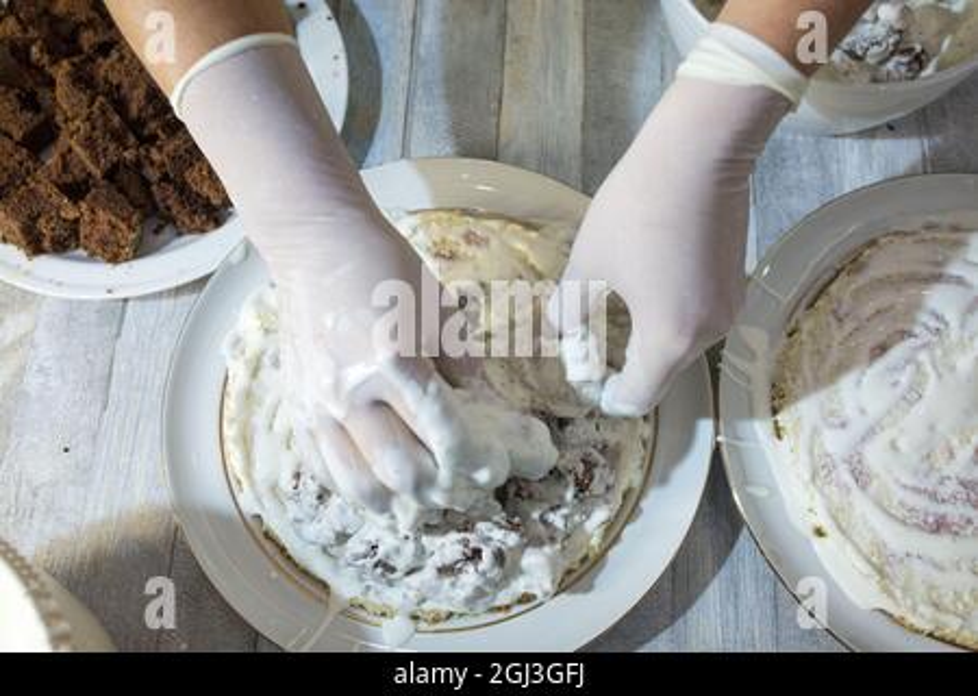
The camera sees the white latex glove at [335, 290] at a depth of 76 cm.
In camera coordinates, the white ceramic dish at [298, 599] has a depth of 83 cm.
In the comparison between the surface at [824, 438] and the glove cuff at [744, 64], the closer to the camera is the glove cuff at [744, 64].
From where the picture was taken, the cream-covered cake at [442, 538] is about 80 cm away.
